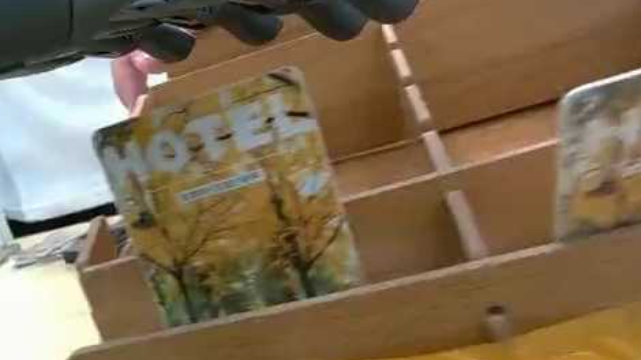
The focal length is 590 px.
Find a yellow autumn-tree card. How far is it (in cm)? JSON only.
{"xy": [216, 167], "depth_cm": 14.4}
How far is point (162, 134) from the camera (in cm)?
14.4
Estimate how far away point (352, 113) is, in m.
0.245
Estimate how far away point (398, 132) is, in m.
0.244
